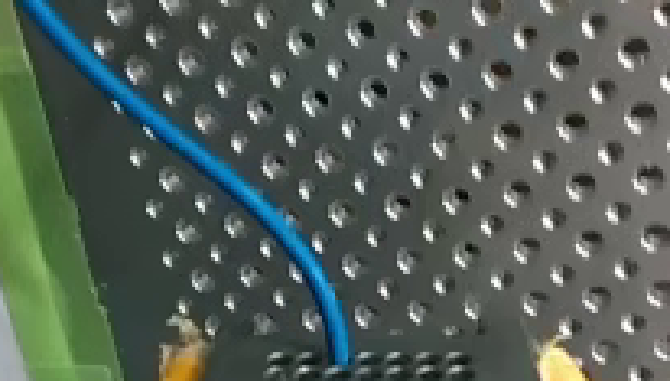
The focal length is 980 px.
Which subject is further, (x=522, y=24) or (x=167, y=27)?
(x=167, y=27)

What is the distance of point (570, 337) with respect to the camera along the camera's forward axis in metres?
0.328

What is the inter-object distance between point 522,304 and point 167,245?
13.0 cm

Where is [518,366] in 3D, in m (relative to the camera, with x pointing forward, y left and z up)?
(0.116, -0.022, -0.021)

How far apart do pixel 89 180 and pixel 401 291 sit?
120mm

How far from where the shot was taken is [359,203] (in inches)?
13.05

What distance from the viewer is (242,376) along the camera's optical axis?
117mm

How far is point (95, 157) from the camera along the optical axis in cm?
35.4

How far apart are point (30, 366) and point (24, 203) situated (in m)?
0.074

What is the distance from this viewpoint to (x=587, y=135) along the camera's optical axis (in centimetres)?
30.2

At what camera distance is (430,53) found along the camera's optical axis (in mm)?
306

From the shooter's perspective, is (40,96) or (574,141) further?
(40,96)

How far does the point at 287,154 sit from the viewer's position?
0.332 m

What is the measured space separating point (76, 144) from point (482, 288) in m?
0.153

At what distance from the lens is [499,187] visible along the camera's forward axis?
0.316 meters

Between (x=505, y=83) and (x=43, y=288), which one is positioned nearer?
(x=505, y=83)

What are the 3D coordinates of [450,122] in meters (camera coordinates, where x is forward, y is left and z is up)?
(0.313, -0.037, 0.022)
